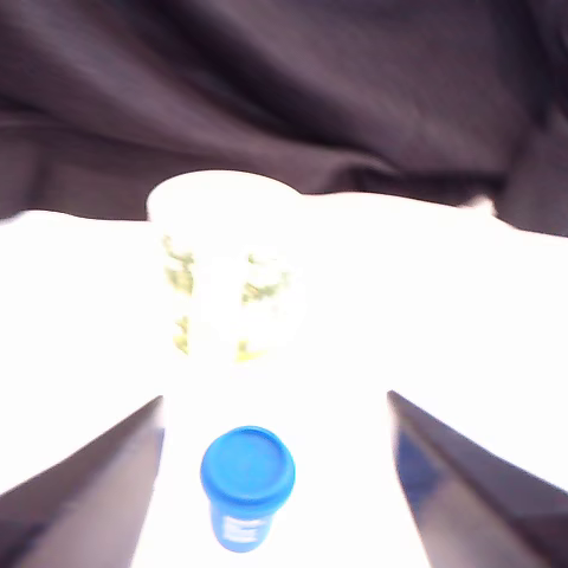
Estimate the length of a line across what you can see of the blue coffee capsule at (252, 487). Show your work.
Real span ≈ 2.7 cm
Endpoints: (209, 498), (295, 477)
Apparent span = √((295 - 209)² + (498 - 477)²) = 89 px
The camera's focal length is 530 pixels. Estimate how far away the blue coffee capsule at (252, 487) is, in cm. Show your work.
Depth = focal length · real span / apparent span = 530 · 2.7 / 89 = 16.1 cm
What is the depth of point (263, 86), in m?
0.408
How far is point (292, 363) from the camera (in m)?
0.290
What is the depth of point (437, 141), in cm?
45.3
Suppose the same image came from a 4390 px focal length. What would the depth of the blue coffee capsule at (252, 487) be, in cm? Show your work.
Depth = focal length · real span / apparent span = 4390 · 2.7 / 89 = 133.2 cm
